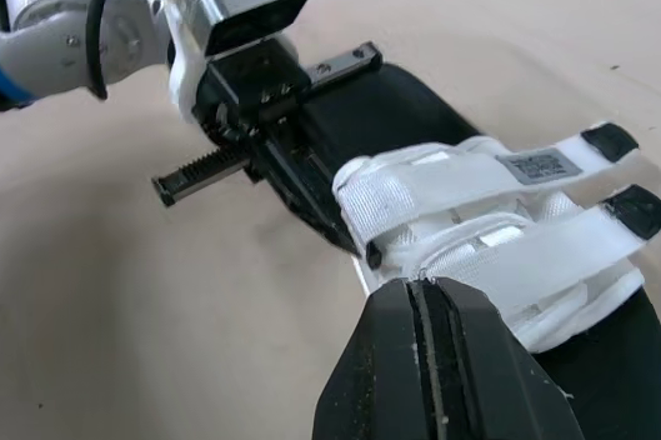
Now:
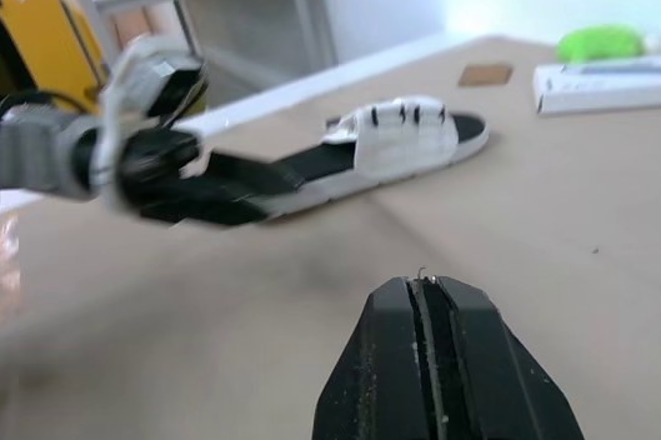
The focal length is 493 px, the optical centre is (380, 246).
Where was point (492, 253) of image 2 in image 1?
[503, 70]
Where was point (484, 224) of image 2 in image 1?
[493, 36]
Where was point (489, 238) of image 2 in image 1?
[499, 53]
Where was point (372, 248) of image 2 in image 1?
hidden
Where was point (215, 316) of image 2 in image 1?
[194, 147]
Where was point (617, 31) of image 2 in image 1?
out of view
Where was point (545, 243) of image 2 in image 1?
[563, 58]
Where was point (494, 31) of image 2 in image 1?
out of view
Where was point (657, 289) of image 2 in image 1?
out of view
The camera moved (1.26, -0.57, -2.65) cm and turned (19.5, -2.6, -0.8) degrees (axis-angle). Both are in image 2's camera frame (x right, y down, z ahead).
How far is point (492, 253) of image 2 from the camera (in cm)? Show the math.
Same point in image 1: (503, 70)
Lens distortion: small
Without the rotation = (503, 70) rotated by (-19.5, 2.6, 0.8) degrees = (521, 246)
Shift in x = 521 - 492 = 29 px
Pixels from centre = 521 - 380 = 141 px
Depth = (focal length * move right - pixels from centre * move ahead) / shift = (493 * 1.26 - 141 * (-2.65)) / 29 = (621.18 - (-373.65)) / 29 = 994.83 / 29 = 34.3 cm
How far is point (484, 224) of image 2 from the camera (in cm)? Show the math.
Same point in image 1: (493, 36)
Lens distortion: small
Without the rotation = (493, 36) rotated by (-19.5, 2.6, 0.8) degrees = (509, 216)
Shift in x = 509 - 484 = 25 px
Pixels from centre = 509 - 380 = 129 px
Depth = (focal length * move right - pixels from centre * move ahead) / shift = (493 * 1.26 - 129 * (-2.65)) / 25 = (621.18 - (-341.85)) / 25 = 963.03 / 25 = 38.5 cm
